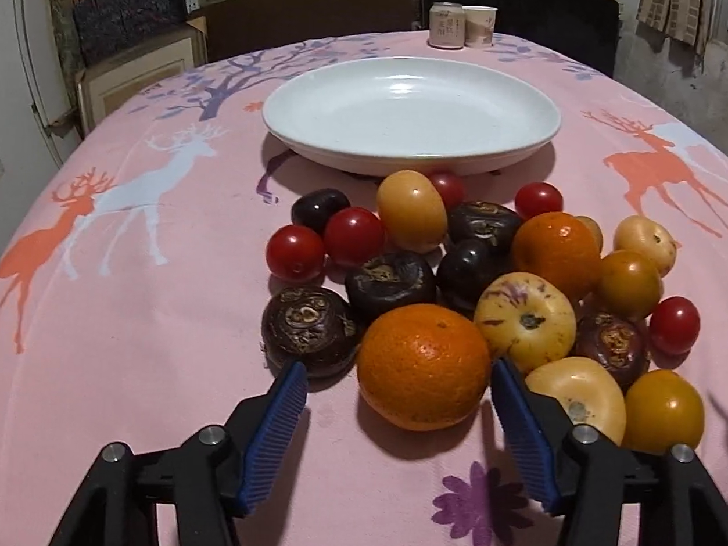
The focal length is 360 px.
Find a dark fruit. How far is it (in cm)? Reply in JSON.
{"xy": [392, 280], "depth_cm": 15.6}
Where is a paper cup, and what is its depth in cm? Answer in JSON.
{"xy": [479, 18], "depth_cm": 52.9}
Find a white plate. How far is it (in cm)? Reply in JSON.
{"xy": [379, 117], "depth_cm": 30.7}
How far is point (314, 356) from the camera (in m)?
0.132
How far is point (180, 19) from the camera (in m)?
0.992
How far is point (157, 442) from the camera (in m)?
0.114
